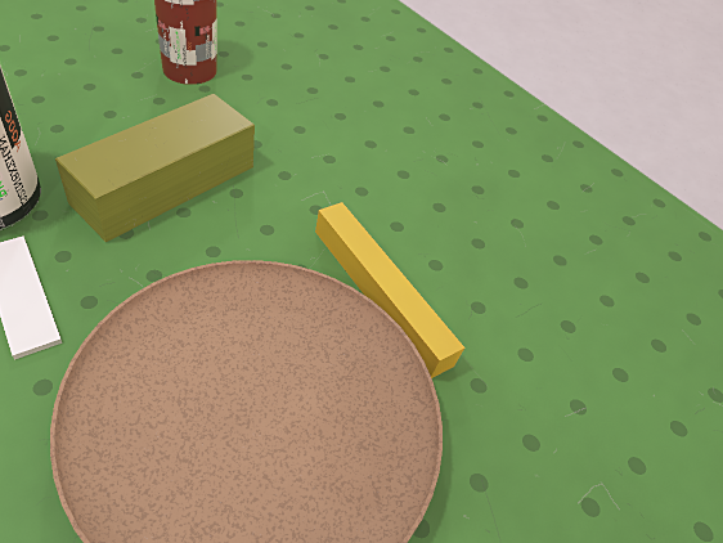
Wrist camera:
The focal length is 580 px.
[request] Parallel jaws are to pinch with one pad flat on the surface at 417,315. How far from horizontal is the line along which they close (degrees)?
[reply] 90
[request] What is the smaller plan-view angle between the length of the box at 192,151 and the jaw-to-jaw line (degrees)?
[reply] 44
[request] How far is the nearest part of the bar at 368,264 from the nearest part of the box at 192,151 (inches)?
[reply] 3
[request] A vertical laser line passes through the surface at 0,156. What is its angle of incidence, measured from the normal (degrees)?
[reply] 90
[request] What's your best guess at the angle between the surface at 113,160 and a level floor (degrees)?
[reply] 0
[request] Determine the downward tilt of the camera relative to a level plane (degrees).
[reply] 48
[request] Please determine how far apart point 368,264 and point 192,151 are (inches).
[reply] 6
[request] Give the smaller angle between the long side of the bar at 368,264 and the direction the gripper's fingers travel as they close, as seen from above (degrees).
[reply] 59
